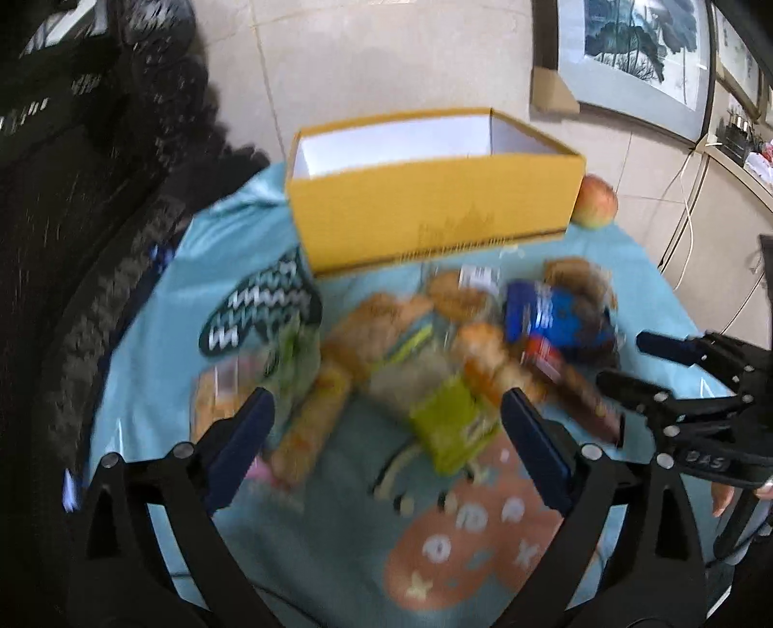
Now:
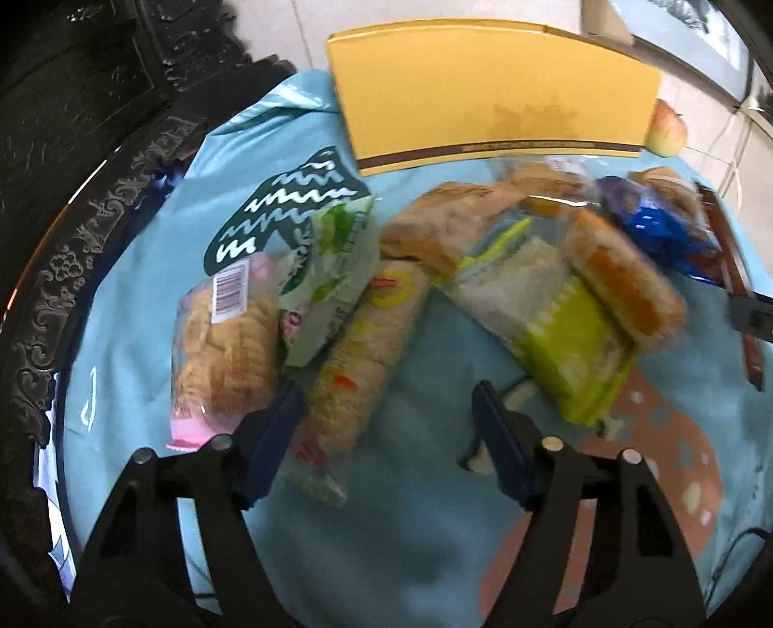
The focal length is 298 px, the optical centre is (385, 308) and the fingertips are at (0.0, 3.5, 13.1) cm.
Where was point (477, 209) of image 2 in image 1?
[391, 325]
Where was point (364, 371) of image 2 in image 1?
[312, 435]
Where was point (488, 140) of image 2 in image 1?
[418, 247]
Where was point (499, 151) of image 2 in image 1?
[427, 256]
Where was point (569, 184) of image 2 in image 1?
[471, 294]
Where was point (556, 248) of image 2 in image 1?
[446, 352]
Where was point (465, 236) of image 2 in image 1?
[380, 346]
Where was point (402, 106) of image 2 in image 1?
[345, 231]
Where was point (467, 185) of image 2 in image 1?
[388, 302]
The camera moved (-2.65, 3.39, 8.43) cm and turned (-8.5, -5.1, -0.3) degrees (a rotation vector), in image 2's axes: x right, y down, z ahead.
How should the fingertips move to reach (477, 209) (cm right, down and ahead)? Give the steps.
Match in image 1: (391, 325)
Lens distortion: too large to triangulate
Estimated depth ≈ 15.8 cm
Right of the camera ≈ 5.3 cm
Down from the camera ≈ -5.6 cm
Offset = (right, down, depth) - fingertips = (5.3, -5.6, 15.8) - (0.0, 3.5, 13.1) = (5.3, -9.1, 2.7) cm
If I closed now, would that point be between the fingertips? no
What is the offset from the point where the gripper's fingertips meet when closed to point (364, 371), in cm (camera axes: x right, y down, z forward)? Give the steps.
Match in image 1: (312, 435)
Lens distortion: too large to triangulate
Estimated depth ≈ 11.9 cm
Right of the camera = (x - centre x) * depth / focal length = (364 - 385) * 11.9 / 298 = -0.8 cm
Down from the camera = (y - centre y) * depth / focal length = (371 - 308) * 11.9 / 298 = 2.5 cm
Offset = (right, down, depth) - fingertips = (-0.8, 2.5, 11.9) - (0.0, 3.5, 13.1) = (-0.8, -1.0, -1.2) cm
If I closed now, would that point be between the fingertips? maybe
